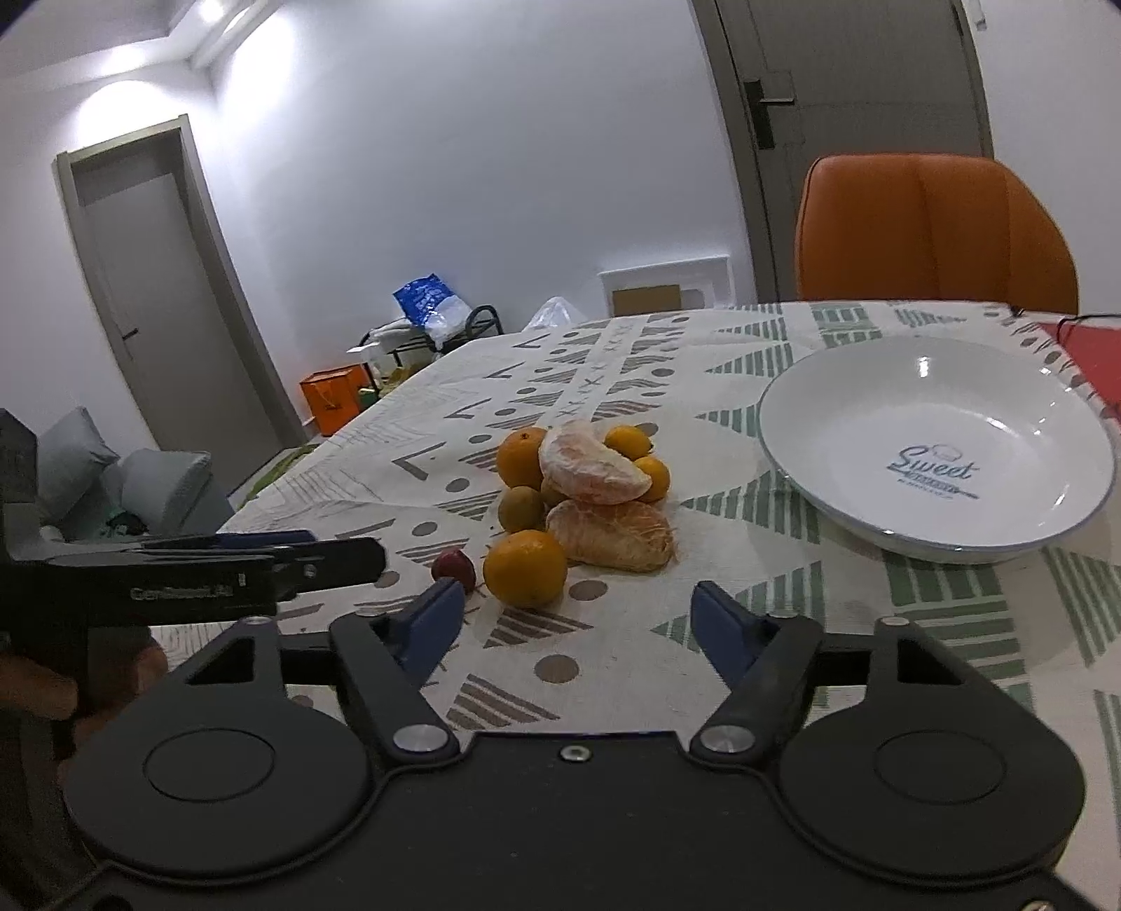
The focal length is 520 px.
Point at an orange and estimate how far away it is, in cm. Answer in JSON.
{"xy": [523, 567], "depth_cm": 23.1}
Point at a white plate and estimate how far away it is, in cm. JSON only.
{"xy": [947, 450], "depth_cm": 24.4}
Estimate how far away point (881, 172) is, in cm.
59.8
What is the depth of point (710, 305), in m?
1.694
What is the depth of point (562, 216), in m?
1.727
